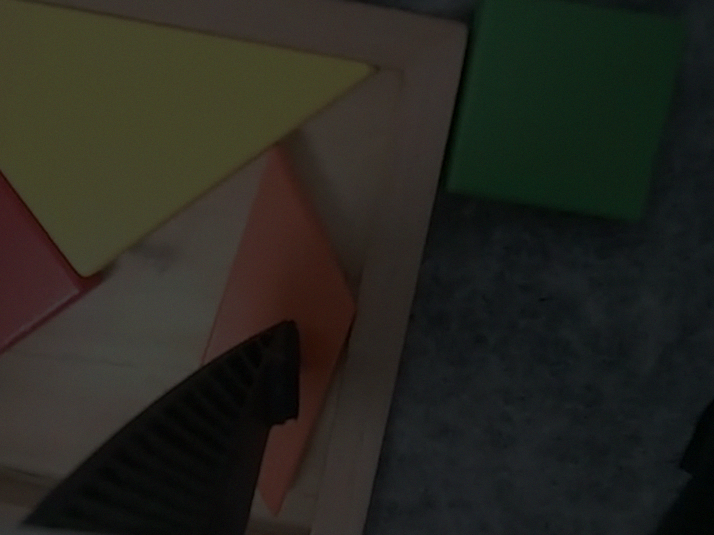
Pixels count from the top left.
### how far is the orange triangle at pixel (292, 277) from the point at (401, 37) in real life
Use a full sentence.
Going straight from the point at (401, 37) to the orange triangle at pixel (292, 277) covers 2.1 in.

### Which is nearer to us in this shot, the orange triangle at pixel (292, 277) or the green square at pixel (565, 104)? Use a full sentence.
Of the orange triangle at pixel (292, 277) and the green square at pixel (565, 104), nearest the camera position is the green square.

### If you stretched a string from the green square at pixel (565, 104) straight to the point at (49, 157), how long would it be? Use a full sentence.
The green square at pixel (565, 104) and the point at (49, 157) are 4.0 in apart.

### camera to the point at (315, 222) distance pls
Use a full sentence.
The depth of the point at (315, 222) is 5.2 in.

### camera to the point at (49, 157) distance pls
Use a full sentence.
The depth at the point at (49, 157) is 5.0 in.

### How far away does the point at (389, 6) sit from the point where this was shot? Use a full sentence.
The camera sees the point at (389, 6) at a depth of 4.8 in.

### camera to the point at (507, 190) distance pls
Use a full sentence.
From the viewpoint of this photo, the point at (507, 190) is 4.7 in away.

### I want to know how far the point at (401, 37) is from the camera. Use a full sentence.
In this image, the depth of the point at (401, 37) is roughly 4.6 in.

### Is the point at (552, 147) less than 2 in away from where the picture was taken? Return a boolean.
False

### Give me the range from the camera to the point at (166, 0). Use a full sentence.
From the lens, the point at (166, 0) is about 4.6 in away.

